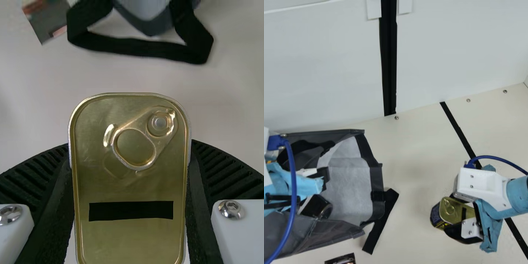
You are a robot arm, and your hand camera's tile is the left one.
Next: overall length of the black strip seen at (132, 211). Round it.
4cm or so.

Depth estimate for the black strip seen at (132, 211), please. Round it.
I'd say 10cm.

